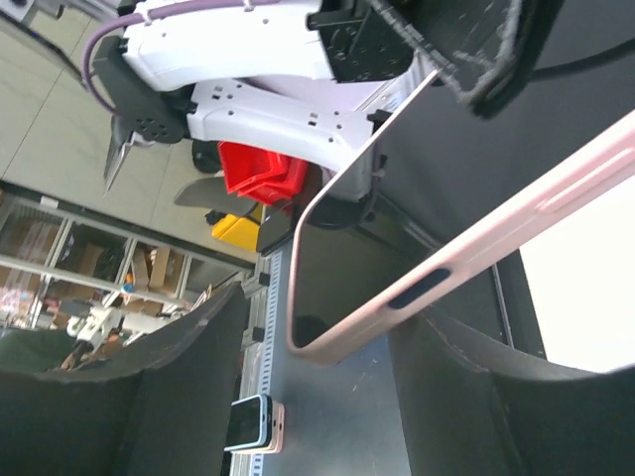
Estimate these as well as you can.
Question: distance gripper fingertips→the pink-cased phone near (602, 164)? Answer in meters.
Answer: 0.102 meters

